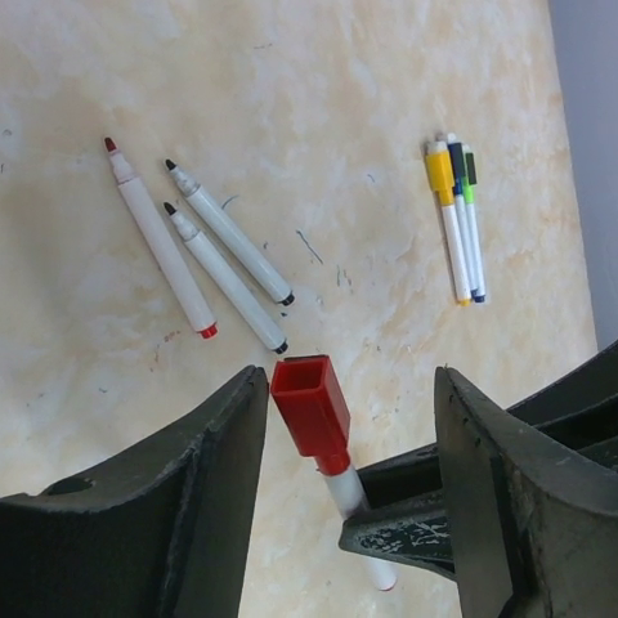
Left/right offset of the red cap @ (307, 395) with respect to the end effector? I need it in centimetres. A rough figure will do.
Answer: 1 centimeter left
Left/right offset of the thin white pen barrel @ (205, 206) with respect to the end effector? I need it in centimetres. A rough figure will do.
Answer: 6 centimeters left
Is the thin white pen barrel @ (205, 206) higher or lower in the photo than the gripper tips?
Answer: higher
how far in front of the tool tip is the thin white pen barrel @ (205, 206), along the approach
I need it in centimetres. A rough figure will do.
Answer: 10 centimeters
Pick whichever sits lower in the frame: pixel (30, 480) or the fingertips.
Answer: pixel (30, 480)
